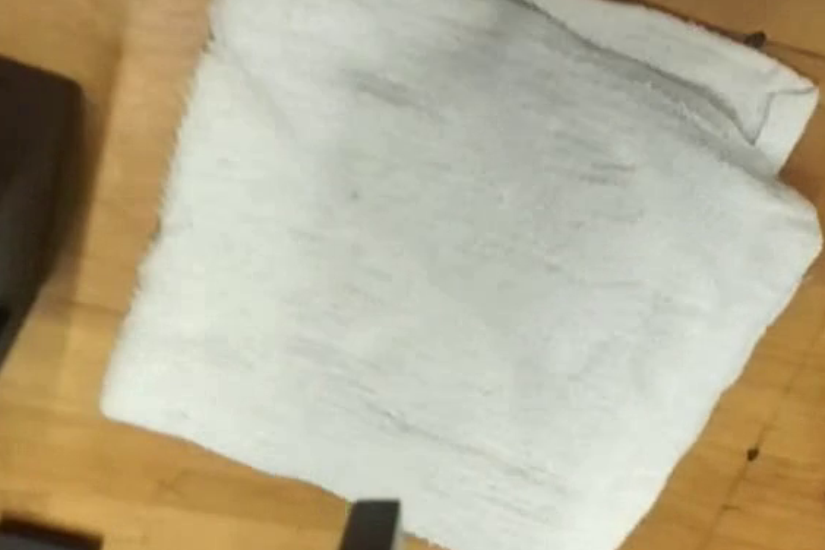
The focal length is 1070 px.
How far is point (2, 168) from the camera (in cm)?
26.4
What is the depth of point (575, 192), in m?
0.340
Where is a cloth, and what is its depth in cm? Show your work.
Position in the image: (481, 255)
Edges: (182, 128), (741, 364)
Size in pixels = sqrt((741 - 182)^2 + (364 - 128)^2) = 607 px
Actual size ≈ 20.1 cm
Depth = focal length * actual size / size in pixels = 1070 * 20.1 / 607 = 35.4 cm
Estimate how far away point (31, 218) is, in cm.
30.3
